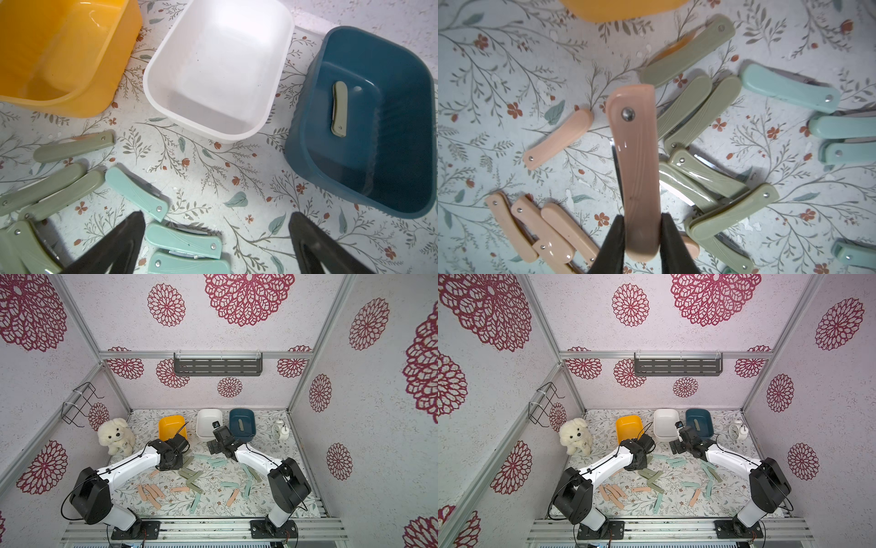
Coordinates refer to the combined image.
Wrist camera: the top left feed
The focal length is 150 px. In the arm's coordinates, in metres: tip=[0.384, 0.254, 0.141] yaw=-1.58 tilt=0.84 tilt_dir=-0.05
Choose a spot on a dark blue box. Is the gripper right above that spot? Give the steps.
Dark blue box: at (298, 142)
Where the gripper would land: (212, 209)
Error right in the image ≈ 0.098 m
Error up in the image ≈ 0.073 m
Image right, in the arm's axes = (cos(yaw), sin(yaw)) = (cos(-1.58), sin(-1.58)) = (-0.009, -1.000)
Image up, in the arm's axes = (-sin(yaw), cos(yaw)) = (1.000, -0.009)
Move = error right · image right + error up · image up = 0.098 · (-0.009, -1.000) + 0.073 · (1.000, -0.009) = (0.072, -0.099) m
New position = tip + move = (0.384, 0.254) + (0.072, -0.099) = (0.456, 0.155) m
Distance to move = √(0.072² + (-0.099)²) = 0.122 m
Lined up (within 0.02 m)? 0.122 ≥ 0.02, so no
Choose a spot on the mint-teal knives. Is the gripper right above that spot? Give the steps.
Mint-teal knives: at (184, 241)
Where the gripper would land: (212, 209)
Error right in the image ≈ -0.036 m
Error up in the image ≈ -0.034 m
Image right, in the arm's axes = (cos(yaw), sin(yaw)) = (cos(-1.58), sin(-1.58)) = (-0.009, -1.000)
Image up, in the arm's axes = (-sin(yaw), cos(yaw)) = (1.000, -0.009)
Move = error right · image right + error up · image up = -0.036 · (-0.009, -1.000) + (-0.034) · (1.000, -0.009) = (-0.034, 0.036) m
New position = tip + move = (0.384, 0.254) + (-0.034, 0.036) = (0.350, 0.290) m
Distance to move = √((-0.034)² + 0.036²) = 0.050 m
Lined up (within 0.02 m)? 0.050 ≥ 0.02, so no
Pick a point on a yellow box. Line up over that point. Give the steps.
Yellow box: at (70, 99)
Where the gripper would land: (212, 209)
Error right in the image ≈ -0.172 m
Error up in the image ≈ 0.111 m
Image right, in the arm's axes = (cos(yaw), sin(yaw)) = (cos(-1.58), sin(-1.58)) = (-0.009, -1.000)
Image up, in the arm's axes = (-sin(yaw), cos(yaw)) = (1.000, -0.009)
Move = error right · image right + error up · image up = -0.172 · (-0.009, -1.000) + 0.111 · (1.000, -0.009) = (0.113, 0.171) m
New position = tip + move = (0.384, 0.254) + (0.113, 0.171) = (0.497, 0.425) m
Distance to move = √(0.113² + 0.171²) = 0.205 m
Lined up before moving (within 0.02 m)? 0.205 ≥ 0.02, so no
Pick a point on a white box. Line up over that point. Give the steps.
White box: at (151, 78)
Where the gripper would land: (212, 209)
Error right in the image ≈ -0.085 m
Error up in the image ≈ 0.148 m
Image right, in the arm's axes = (cos(yaw), sin(yaw)) = (cos(-1.58), sin(-1.58)) = (-0.009, -1.000)
Image up, in the arm's axes = (-sin(yaw), cos(yaw)) = (1.000, -0.009)
Move = error right · image right + error up · image up = -0.085 · (-0.009, -1.000) + 0.148 · (1.000, -0.009) = (0.149, 0.084) m
New position = tip + move = (0.384, 0.254) + (0.149, 0.084) = (0.533, 0.338) m
Distance to move = √(0.149² + 0.084²) = 0.171 m
Lined up before moving (within 0.02 m)? 0.171 ≥ 0.02, so no
